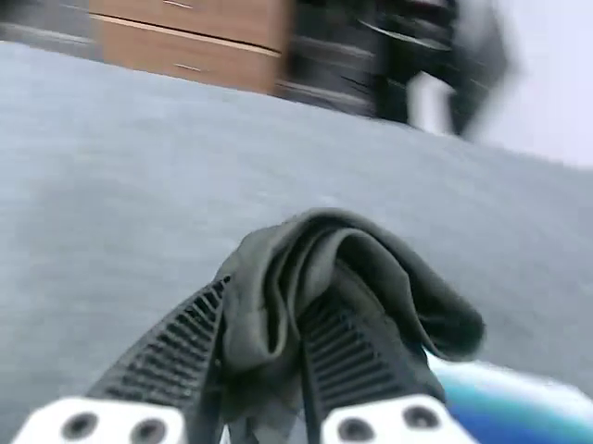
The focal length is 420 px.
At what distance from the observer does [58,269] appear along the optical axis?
349mm

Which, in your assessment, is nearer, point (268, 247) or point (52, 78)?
point (268, 247)

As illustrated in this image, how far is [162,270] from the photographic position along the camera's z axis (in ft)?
1.16

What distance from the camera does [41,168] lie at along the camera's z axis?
15.33 inches

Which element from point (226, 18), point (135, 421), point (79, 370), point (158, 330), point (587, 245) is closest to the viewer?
point (135, 421)

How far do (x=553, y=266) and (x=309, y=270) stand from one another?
35.4 centimetres

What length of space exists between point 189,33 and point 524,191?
1098 millimetres

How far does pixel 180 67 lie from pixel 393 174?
1.11 m

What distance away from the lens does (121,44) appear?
1322 mm

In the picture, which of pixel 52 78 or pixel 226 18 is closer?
pixel 52 78

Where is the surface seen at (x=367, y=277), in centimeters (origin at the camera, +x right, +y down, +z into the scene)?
(2.3, 1.9, 12.8)

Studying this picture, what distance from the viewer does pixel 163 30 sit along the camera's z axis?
1243 mm

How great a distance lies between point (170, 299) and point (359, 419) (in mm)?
292

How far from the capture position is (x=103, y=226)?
14.47 inches

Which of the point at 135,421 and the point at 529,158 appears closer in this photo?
the point at 135,421

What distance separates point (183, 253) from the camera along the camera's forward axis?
361 millimetres

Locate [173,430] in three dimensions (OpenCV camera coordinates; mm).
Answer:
(-20, 37, 72)

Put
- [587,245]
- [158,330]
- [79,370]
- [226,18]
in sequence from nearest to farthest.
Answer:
1. [158,330]
2. [79,370]
3. [587,245]
4. [226,18]

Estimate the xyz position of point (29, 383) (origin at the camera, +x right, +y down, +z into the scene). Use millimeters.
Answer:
(-193, 123, 311)

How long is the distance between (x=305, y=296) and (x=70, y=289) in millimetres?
297

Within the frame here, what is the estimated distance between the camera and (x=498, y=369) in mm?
335

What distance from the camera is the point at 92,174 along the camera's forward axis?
389 millimetres

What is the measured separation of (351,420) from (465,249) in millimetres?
340
